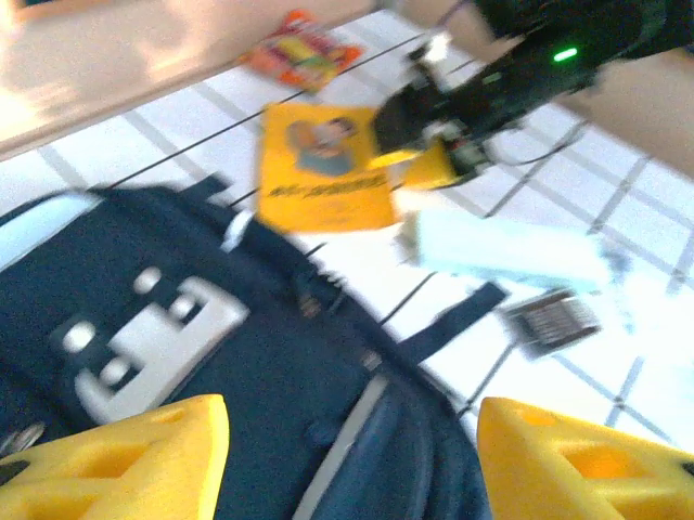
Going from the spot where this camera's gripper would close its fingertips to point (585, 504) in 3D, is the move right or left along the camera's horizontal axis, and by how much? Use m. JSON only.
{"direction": "right", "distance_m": 0.030}

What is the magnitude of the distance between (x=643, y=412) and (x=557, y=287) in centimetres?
13.2

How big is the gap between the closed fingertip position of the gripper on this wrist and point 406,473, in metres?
0.177

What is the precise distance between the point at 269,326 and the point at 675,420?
36.4 cm

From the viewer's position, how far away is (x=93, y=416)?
10.62 inches

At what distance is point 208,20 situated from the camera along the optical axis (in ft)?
1.836

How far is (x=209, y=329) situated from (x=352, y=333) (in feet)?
0.351

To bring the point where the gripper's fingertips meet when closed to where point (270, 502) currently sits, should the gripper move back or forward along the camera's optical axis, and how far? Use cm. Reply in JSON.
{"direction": "forward", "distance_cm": 14.3}

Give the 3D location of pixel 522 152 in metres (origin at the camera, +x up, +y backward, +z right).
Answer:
(0.148, -0.574, 0.238)

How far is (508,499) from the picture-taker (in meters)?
0.079

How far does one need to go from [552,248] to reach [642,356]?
5.19 inches

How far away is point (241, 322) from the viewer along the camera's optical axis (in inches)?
12.52

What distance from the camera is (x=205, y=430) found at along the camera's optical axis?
80 mm

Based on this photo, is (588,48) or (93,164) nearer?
(588,48)

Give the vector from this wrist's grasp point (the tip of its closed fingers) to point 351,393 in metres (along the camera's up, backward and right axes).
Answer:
(-0.052, -0.186, 0.003)

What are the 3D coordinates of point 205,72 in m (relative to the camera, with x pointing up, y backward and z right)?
(0.260, -0.582, -0.190)

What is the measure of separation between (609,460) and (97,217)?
0.367 m

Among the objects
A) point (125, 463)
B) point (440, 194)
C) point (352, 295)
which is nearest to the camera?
point (125, 463)

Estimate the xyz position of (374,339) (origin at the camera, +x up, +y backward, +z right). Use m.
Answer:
(-0.060, -0.336, 0.023)

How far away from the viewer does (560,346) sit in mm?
394

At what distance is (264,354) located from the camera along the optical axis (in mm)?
297

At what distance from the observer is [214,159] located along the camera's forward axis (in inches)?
19.06

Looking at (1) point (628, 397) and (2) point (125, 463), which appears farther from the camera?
(1) point (628, 397)

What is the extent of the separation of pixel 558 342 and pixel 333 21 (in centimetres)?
62.3

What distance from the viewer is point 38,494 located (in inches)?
2.29

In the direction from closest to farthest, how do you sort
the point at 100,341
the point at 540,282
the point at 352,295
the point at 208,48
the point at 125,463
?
the point at 125,463 < the point at 100,341 < the point at 352,295 < the point at 540,282 < the point at 208,48
